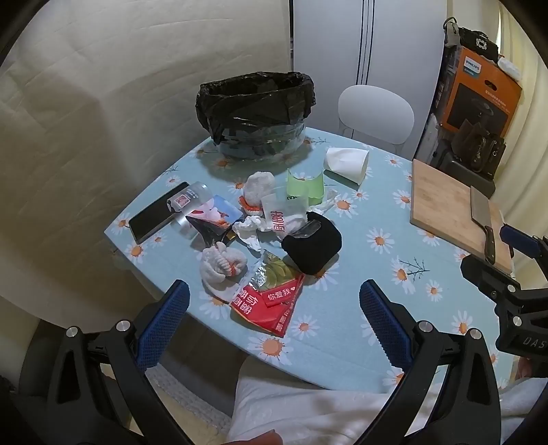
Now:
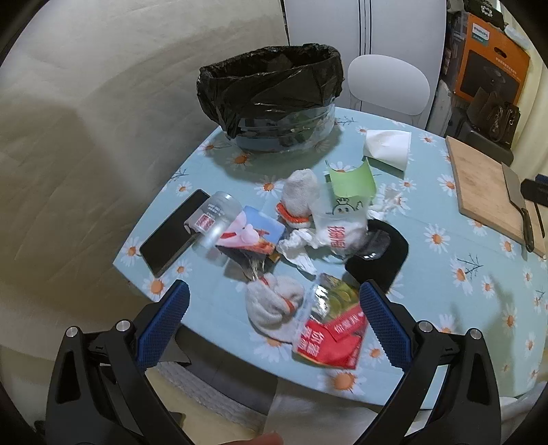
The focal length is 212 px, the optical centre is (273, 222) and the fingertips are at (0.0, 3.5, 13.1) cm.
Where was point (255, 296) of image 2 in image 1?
[206, 256]
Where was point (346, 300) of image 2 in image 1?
[281, 274]
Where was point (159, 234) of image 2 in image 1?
[147, 212]
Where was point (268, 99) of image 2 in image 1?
[243, 115]
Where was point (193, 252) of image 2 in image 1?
[171, 228]
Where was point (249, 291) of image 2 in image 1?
[204, 253]
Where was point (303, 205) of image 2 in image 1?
[257, 197]
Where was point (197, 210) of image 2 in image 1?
[178, 192]
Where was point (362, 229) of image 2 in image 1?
[302, 220]
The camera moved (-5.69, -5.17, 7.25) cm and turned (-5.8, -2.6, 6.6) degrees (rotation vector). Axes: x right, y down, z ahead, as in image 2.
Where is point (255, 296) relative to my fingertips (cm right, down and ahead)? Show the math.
Match in image 1: (206, 256)
Lens distortion: small
Corrected for the turn = (206, 256) rotated by (5.8, 2.6, -6.6) degrees = (220, 241)
Parallax in y = 241 - 296 = -55 px
Pixels from centre = 241 - 222 = 19 px
Depth = (focal length * move down - pixels from centre * move ahead) / parallax = (212 * (-5.17) - 19 * 7.25) / (-55) = (-1096.04 - 137.75) / (-55) = -1233.79 / (-55) = 22.4 cm
Right of the camera: about -2.1 cm
Down from the camera: about 8.2 cm
From the fingertips = (right, down, depth) - fingertips = (-2.1, 8.2, 22.4) - (0.0, 3.5, 13.1) = (-2.1, 4.7, 9.3) cm
Would the fingertips close on that exact spot? no
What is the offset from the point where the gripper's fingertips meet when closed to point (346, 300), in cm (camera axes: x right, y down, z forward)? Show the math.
Match in image 1: (281, 274)
Lens distortion: too large to triangulate
Depth by eye: about 23.4 cm
Right of the camera: about 8.8 cm
Down from the camera: about 9.4 cm
From the fingertips = (right, down, depth) - fingertips = (8.8, 9.4, 23.4) - (0.0, 3.5, 13.1) = (8.8, 5.9, 10.3) cm
Would the fingertips close on that exact spot? no
